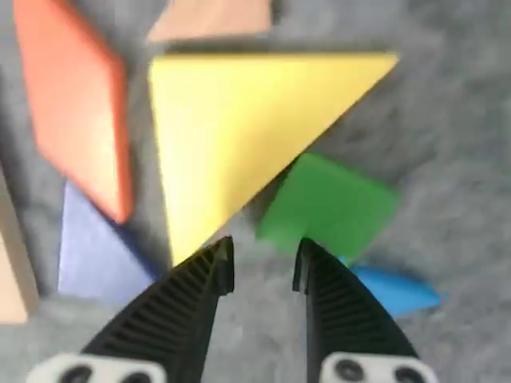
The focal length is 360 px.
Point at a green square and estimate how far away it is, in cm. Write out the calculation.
Pixel: (327, 203)
Edges: (277, 191), (374, 236)
Size in the image = √((374 − 277)² + (236 − 191)²) = 107 px
Physical size ≈ 3.4 cm
Depth = focal length × physical size ÷ size in the image = 360 × 3.4 ÷ 107 = 11.4 cm
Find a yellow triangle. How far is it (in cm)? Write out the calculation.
Pixel: (239, 132)
Edges: (175, 42), (288, 163)
Size in the image = √((288 − 175)² + (163 − 42)²) = 166 px
Physical size ≈ 4.7 cm
Depth = focal length × physical size ÷ size in the image = 360 × 4.7 ÷ 166 = 10.2 cm
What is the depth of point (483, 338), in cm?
14.2
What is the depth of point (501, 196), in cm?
11.7
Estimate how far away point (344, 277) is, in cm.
10.0
